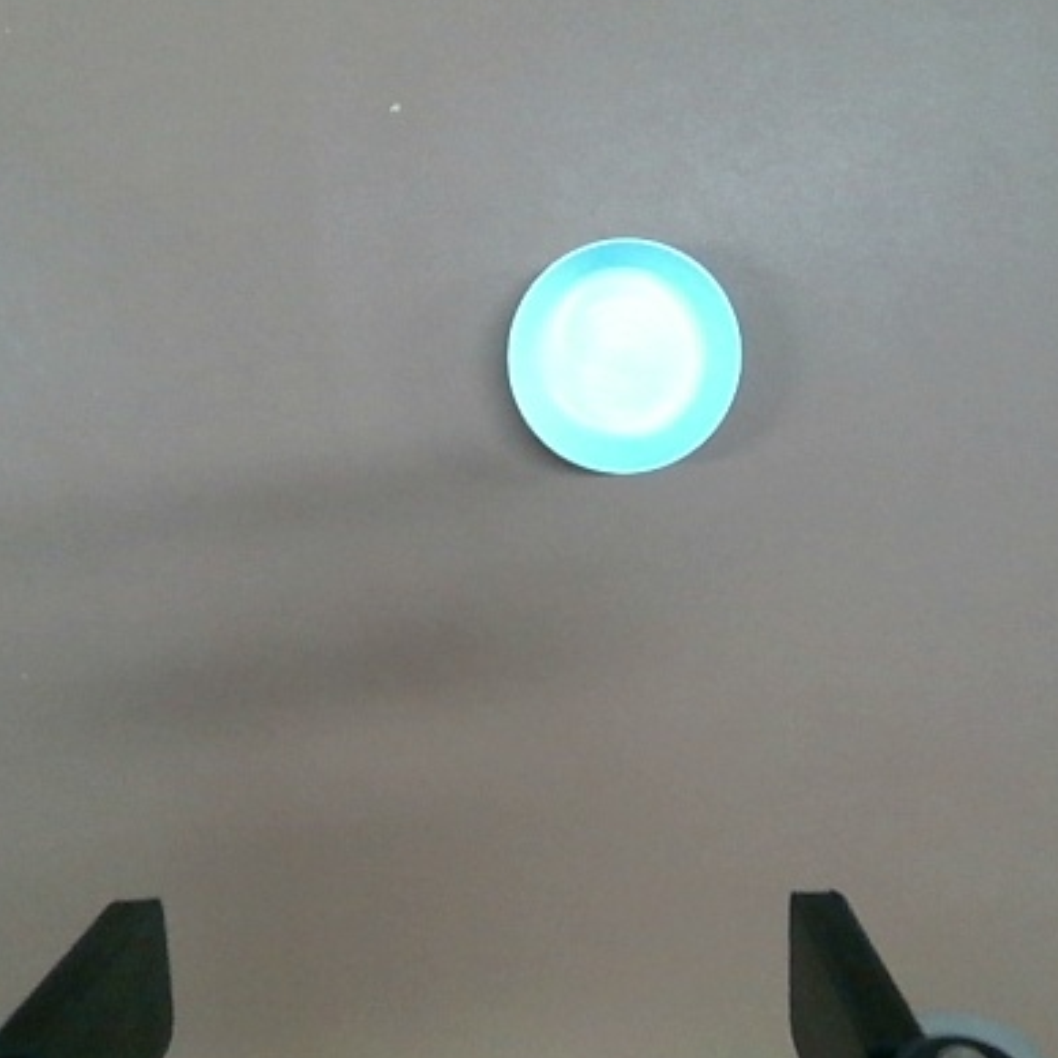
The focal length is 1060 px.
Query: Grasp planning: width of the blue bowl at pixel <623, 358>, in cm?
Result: Around 12.7 cm, I'd say.
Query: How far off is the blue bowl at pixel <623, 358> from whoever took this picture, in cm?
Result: The blue bowl at pixel <623, 358> sits about 58.5 cm away.
